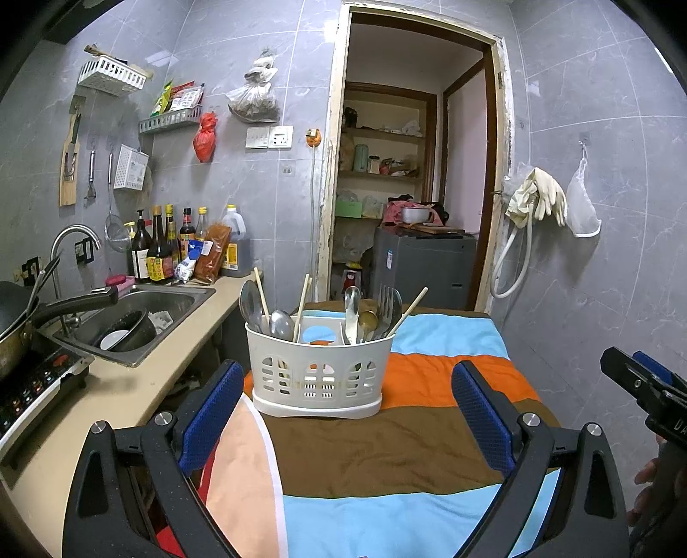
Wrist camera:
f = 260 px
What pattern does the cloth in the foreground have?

Broad coloured stripes

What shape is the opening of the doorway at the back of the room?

It is a tall, upright rectangle.

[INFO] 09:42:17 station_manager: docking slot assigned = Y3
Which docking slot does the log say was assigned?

Y3

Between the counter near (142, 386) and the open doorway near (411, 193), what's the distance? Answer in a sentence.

A straight line from the counter near (142, 386) to the open doorway near (411, 193) would be 228.5 centimeters long.

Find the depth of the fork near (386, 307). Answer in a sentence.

The z-distance from the camera to the fork near (386, 307) is 34.1 centimeters.

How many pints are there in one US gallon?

8 pints

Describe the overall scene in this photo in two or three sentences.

This is a small kitchen with grey tiled walls, a sink and bottles on a counter to the left, and a doorway leading to a room with shelves. In the middle, a white plastic holder full of utensils stands on a colourful cloth. Black gripper jaws with blue pads reach in from the bottom of the view.

